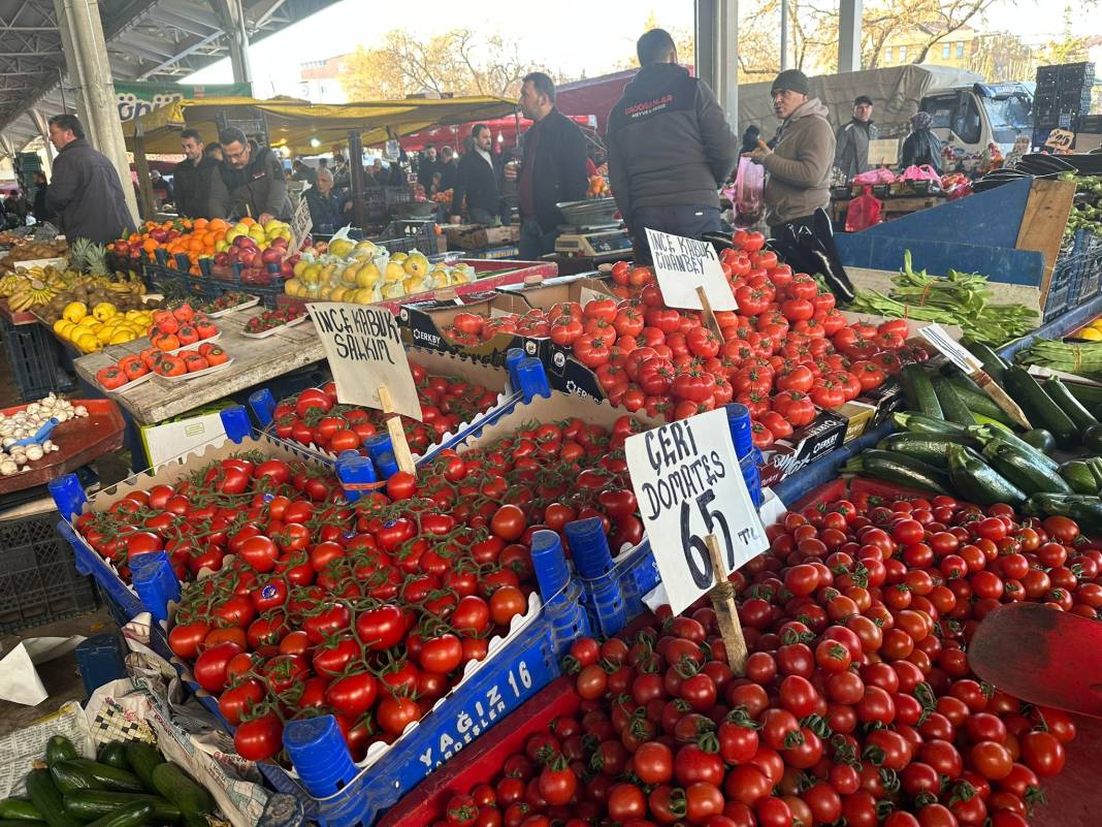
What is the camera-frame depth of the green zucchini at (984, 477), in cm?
228.1
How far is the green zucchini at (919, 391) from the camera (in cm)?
294.3
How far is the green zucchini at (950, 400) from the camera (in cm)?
289.6
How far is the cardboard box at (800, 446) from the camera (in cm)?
250.4
